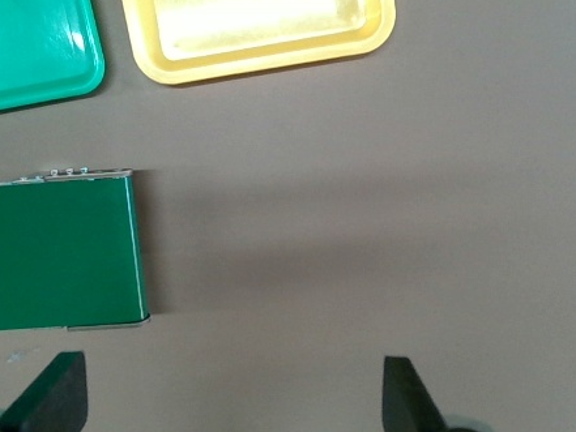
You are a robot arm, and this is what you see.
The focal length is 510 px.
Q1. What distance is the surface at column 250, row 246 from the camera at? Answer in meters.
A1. 0.567 meters

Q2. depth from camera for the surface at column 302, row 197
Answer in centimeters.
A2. 55.5 centimeters

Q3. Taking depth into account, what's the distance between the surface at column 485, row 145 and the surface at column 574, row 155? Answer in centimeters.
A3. 9.9 centimeters

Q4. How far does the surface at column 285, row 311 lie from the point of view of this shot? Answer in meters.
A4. 0.588 meters

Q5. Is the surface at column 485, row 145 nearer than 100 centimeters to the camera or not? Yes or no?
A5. Yes

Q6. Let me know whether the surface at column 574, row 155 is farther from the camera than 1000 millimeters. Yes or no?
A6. No

